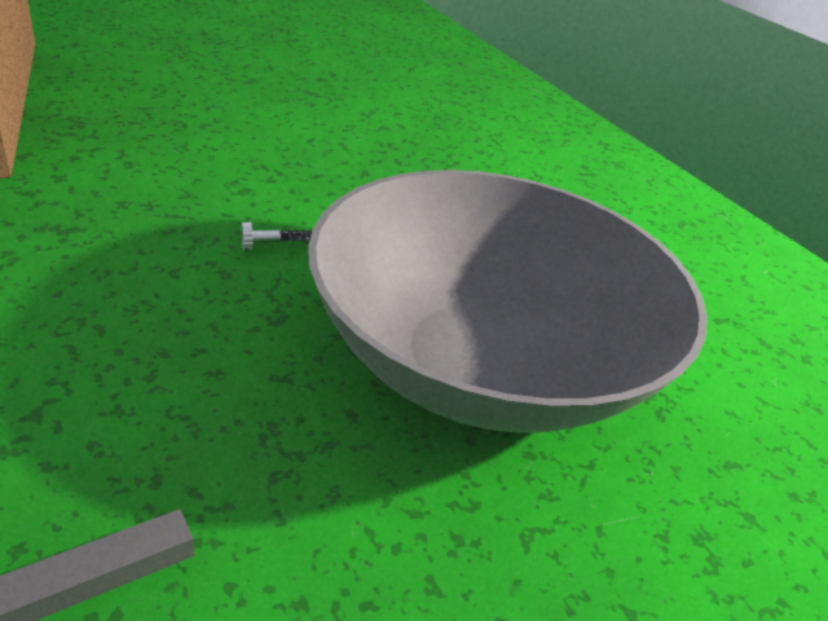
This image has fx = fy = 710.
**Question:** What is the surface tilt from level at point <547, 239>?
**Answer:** approx. 57°

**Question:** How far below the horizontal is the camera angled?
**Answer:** approx. 37°

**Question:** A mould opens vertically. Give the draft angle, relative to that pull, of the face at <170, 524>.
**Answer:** approx. 90°

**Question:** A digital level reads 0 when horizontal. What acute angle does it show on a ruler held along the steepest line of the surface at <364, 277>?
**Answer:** approx. 50°

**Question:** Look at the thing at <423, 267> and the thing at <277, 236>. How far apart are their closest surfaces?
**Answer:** approx. 4.3 centimetres

